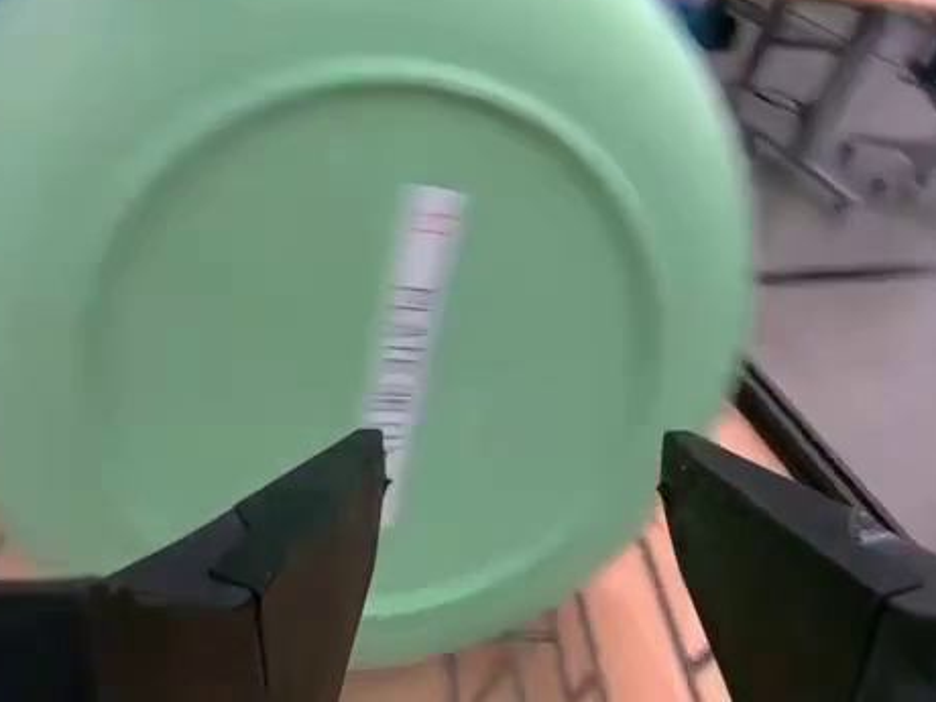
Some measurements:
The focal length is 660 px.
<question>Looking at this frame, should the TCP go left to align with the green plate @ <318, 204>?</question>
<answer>yes</answer>
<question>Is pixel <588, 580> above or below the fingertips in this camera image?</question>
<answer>below</answer>
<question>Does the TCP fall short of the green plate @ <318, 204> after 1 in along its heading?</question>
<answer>yes</answer>
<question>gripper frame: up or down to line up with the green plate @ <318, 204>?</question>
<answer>up</answer>
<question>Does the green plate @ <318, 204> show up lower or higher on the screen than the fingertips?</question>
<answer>higher</answer>
